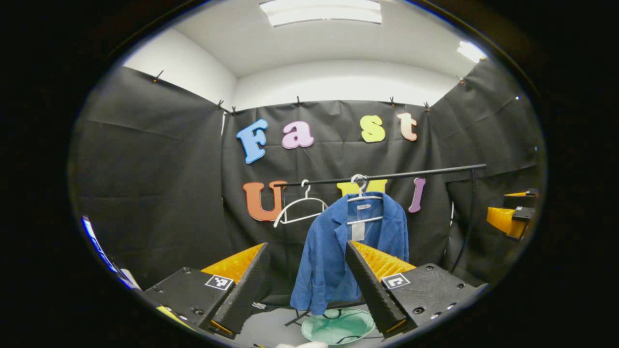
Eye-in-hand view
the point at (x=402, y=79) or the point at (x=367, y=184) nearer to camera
point at (x=367, y=184)
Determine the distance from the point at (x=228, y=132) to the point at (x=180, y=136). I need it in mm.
394
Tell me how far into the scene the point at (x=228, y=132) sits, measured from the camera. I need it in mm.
998
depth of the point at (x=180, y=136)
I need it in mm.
652
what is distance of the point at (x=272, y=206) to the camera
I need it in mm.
934
